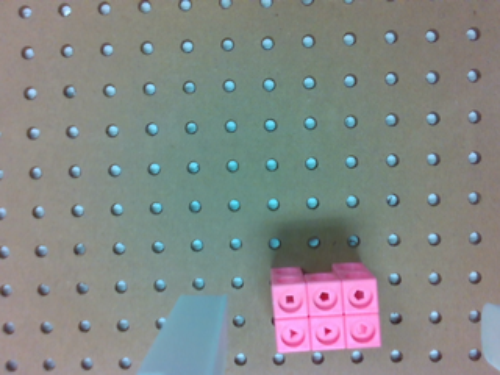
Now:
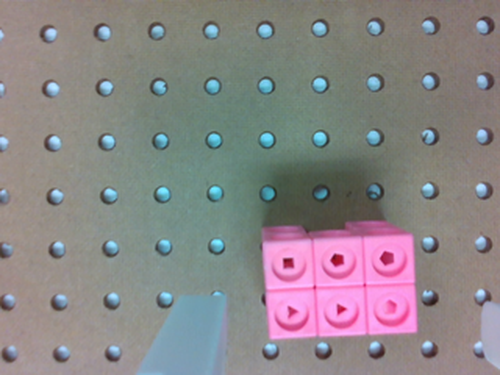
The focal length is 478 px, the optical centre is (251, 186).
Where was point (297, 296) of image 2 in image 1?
[296, 322]
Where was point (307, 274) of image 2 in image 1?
[303, 307]
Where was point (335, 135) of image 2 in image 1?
[323, 200]
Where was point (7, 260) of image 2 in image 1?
[84, 295]
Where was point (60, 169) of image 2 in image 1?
[122, 228]
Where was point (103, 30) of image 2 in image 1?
[152, 127]
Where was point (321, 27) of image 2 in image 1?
[311, 121]
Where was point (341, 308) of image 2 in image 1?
[327, 330]
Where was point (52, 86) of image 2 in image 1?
[115, 168]
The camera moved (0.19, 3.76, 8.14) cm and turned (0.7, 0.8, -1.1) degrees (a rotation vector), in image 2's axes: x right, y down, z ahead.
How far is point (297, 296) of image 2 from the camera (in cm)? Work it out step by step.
In image 1: (296, 322)
Lens distortion: small
Corrected for the turn = (296, 322) rotated by (-0.7, -0.8, 1.1) degrees = (287, 329)
Shift in y = 329 − 296 = 33 px
Pixels from centre = 329 − 186 = 143 px
Depth = (focal length × move down − pixels from centre × move ahead) / shift = (478 × 3.76 − 143 × 8.14) / 33 = (1797.28 − 1164.02) / 33 = 633.26 / 33 = 19.2 cm
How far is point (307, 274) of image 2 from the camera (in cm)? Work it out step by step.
In image 1: (303, 307)
Lens distortion: small
Corrected for the turn = (303, 307) rotated by (-0.7, -0.8, 1.1) degrees = (294, 314)
Shift in y = 314 − 274 = 40 px
Pixels from centre = 314 − 186 = 128 px
Depth = (focal length × move down − pixels from centre × move ahead) / shift = (478 × 3.76 − 128 × 8.14) / 40 = (1797.28 − 1041.92) / 40 = 755.36 / 40 = 18.9 cm
